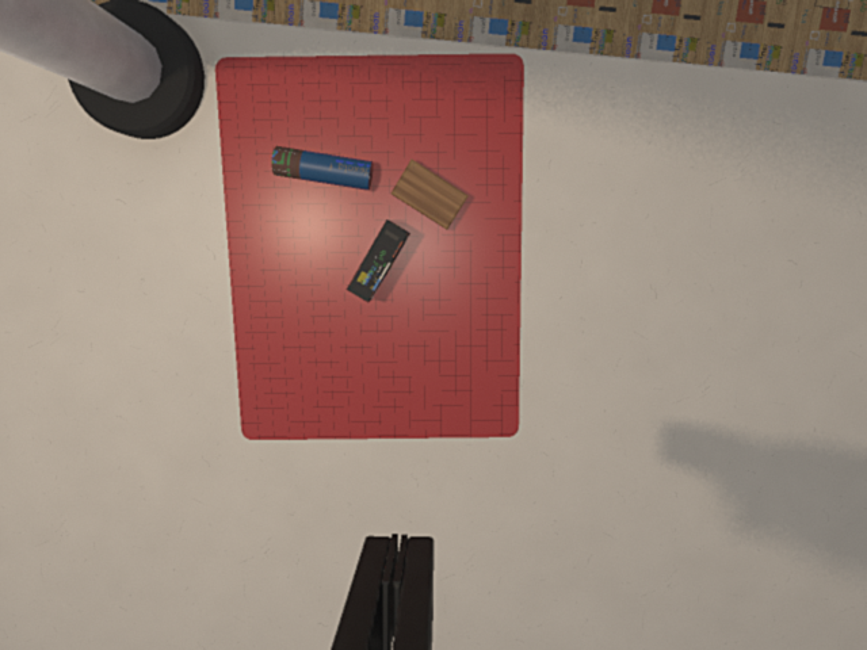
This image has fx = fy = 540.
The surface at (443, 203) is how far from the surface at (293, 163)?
about 0.111m
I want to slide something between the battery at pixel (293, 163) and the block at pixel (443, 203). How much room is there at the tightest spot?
about 0.016m
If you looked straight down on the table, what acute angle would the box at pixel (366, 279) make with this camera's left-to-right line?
about 59 degrees
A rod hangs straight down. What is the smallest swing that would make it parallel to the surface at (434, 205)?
about 90 degrees
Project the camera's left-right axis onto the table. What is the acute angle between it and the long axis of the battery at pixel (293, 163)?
about 9 degrees
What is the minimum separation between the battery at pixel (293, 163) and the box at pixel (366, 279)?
about 0.026m
